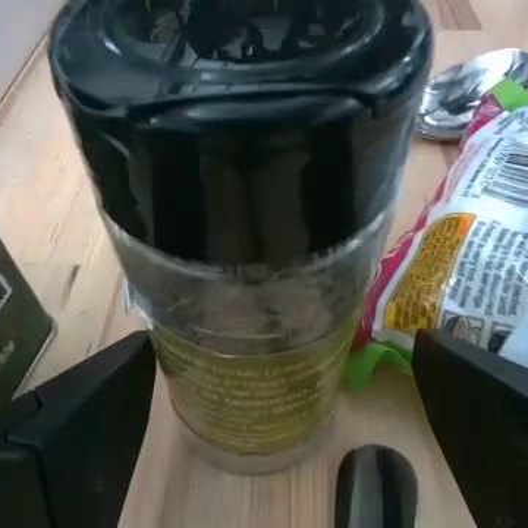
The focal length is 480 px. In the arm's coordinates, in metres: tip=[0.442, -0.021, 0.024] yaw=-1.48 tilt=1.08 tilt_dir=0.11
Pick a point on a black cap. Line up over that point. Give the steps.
Black cap: at (247, 220)
Where the gripper would land: (293, 351)
Offset right in the image ≈ -0.008 m
Offset up in the image ≈ -0.018 m (as if seen from straight overhead; perspective puts the point's pixel above the landing spot)
Image right, in the arm's axes = (cos(yaw), sin(yaw)) = (cos(-1.48), sin(-1.48)) = (0.091, -0.996)
Image up, in the arm's axes = (-sin(yaw), cos(yaw)) = (0.996, 0.091)
Move = offset right · image right + offset up · image up = -0.008 · (0.091, -0.996) + (-0.018) · (0.996, 0.091) = (-0.019, 0.006) m
Goal = tip + move = (0.442, -0.021) + (-0.019, 0.006) = (0.423, -0.015) m
Distance to move = √((-0.019)² + 0.006²) = 0.01992 m
Lined up to begin with (within 0.02 m)? 0.01992 < 0.02, so yes
